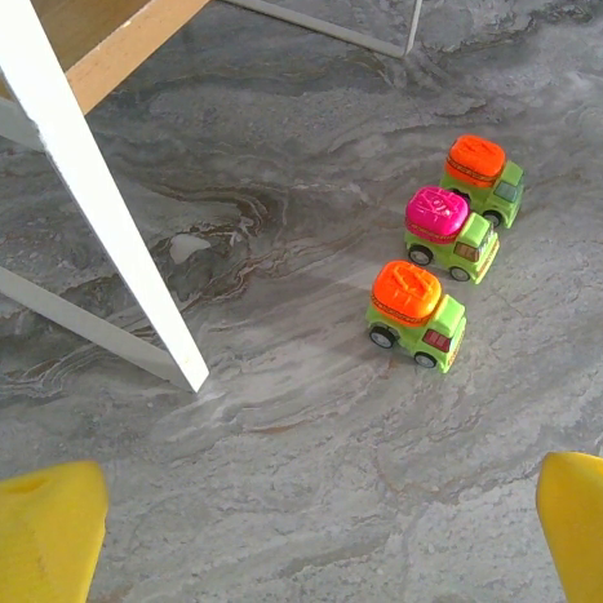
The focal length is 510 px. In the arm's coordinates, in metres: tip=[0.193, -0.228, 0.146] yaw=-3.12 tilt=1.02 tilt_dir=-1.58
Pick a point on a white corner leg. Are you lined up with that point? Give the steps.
White corner leg: at (1, 16)
Where the gripper would land if it went straight down: (304, 557)
Offset right in the image ≈ -0.055 m
Offset up in the image ≈ 0.063 m
Image right, in the arm's axes = (cos(yaw), sin(yaw)) = (cos(-3.12), sin(-3.12)) = (-1.000, -0.022)
Image up, in the arm's axes = (-sin(yaw), cos(yaw)) = (0.022, -1.000)
Move = offset right × image right + offset up × image up = -0.055 × (-1.000, -0.022) + 0.063 × (0.022, -1.000) = (0.056, -0.062) m
Goal = tip + move = (0.193, -0.228) + (0.056, -0.062) = (0.249, -0.290) m
Distance to move = √(0.056² + (-0.062)²) = 0.084 m
Lined up (within 0.02 m)? 0.084 ≥ 0.02, so no
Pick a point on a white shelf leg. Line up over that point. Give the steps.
White shelf leg: at (318, 27)
Where the gripper would land if it went straight down: (304, 557)
Offset right in the image ≈ 0.007 m
Offset up in the image ≈ 0.355 m
Image right, in the arm's axes = (cos(yaw), sin(yaw)) = (cos(-3.12), sin(-3.12)) = (-1.000, -0.022)
Image up, in the arm's axes = (-sin(yaw), cos(yaw)) = (0.022, -1.000)
Move = offset right × image right + offset up × image up = 0.007 × (-1.000, -0.022) + 0.355 × (0.022, -1.000) = (0.001, -0.355) m
Goal = tip + move = (0.193, -0.228) + (0.001, -0.355) = (0.194, -0.583) m
Distance to move = √(0.001² + (-0.355)²) = 0.355 m
Lined up before the move (within 0.02 m)? 0.355 ≥ 0.02, so no
